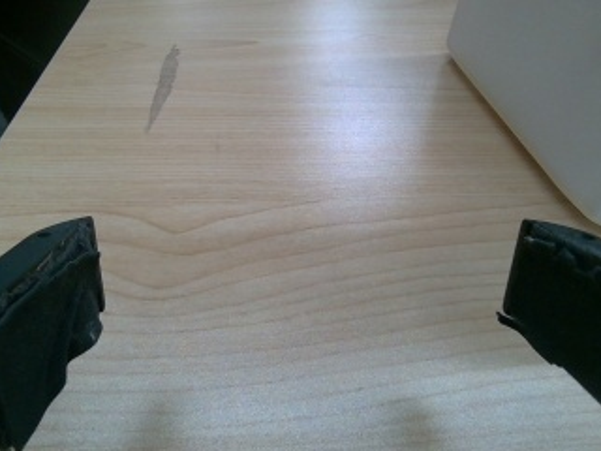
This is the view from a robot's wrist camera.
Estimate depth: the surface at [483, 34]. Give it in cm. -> Around 21.8 centimetres.
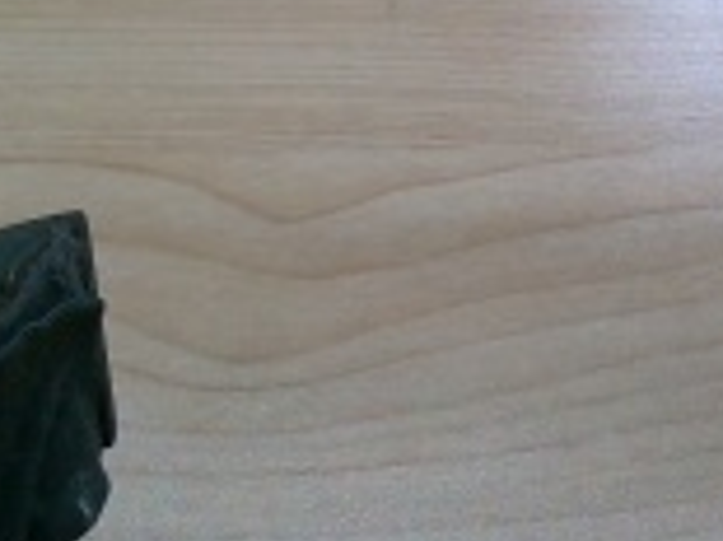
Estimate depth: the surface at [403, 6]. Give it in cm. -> Around 18.5 centimetres.
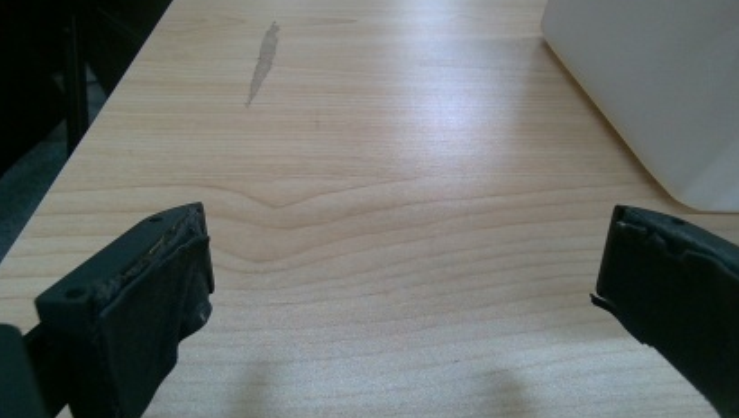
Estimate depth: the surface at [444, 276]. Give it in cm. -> Around 13.5 centimetres.
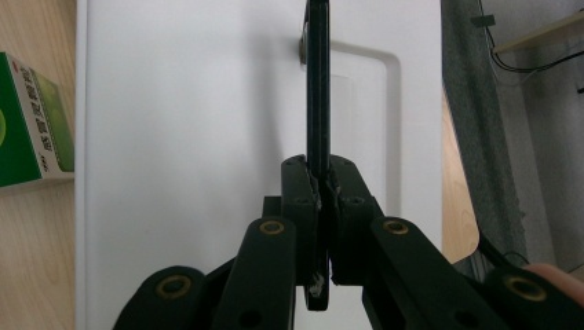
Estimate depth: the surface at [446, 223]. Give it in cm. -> Around 39.8 centimetres.
